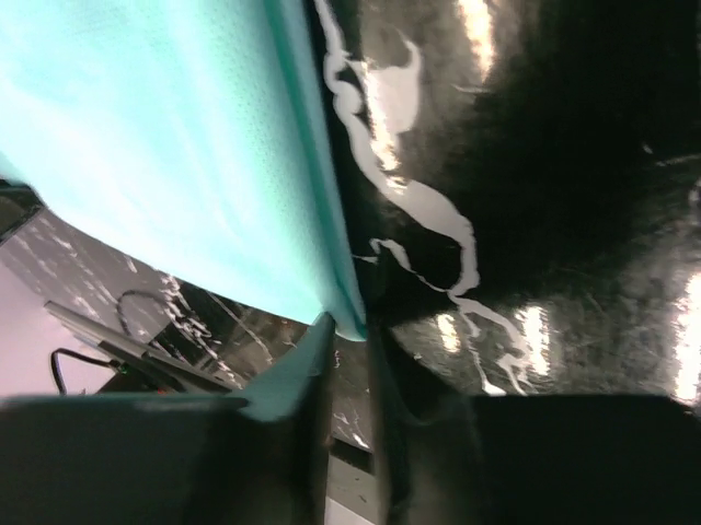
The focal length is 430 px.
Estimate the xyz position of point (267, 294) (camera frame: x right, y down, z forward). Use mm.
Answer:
(-31, 10, 152)

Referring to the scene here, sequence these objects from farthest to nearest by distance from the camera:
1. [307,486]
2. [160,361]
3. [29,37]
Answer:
[160,361], [29,37], [307,486]

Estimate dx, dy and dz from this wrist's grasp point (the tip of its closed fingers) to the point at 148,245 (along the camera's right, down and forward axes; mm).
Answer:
(-86, -29, 32)

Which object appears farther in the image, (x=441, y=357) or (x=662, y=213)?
(x=441, y=357)

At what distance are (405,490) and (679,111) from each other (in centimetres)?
6.8

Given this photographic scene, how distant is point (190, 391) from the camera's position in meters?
0.45

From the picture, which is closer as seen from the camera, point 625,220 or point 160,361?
point 625,220

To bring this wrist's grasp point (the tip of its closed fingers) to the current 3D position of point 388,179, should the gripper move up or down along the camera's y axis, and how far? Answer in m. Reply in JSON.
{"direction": "up", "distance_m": 0.040}

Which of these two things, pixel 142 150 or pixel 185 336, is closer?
pixel 142 150

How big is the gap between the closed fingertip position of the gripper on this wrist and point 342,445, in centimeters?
16.9

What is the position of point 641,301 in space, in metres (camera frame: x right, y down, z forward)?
(0.059, 0.007, 0.087)

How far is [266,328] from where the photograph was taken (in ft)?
0.69

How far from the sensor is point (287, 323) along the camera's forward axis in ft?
0.63

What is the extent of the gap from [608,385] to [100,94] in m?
0.16

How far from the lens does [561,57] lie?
66 mm

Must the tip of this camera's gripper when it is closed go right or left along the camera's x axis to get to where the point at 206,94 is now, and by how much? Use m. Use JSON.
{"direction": "left", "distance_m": 0.031}

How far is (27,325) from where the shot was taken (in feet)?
2.23

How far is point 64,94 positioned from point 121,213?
0.173 feet

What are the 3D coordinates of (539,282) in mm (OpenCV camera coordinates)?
(42, 4, 98)

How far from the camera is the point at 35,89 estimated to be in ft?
0.46

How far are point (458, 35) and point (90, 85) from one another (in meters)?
0.10

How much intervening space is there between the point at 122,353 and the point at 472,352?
0.49 meters

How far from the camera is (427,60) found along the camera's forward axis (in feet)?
0.26

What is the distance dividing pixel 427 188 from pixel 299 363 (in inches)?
1.95

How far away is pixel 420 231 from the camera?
10.8cm

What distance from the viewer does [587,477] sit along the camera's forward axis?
0.03 meters

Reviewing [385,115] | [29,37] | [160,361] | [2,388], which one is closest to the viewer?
[385,115]
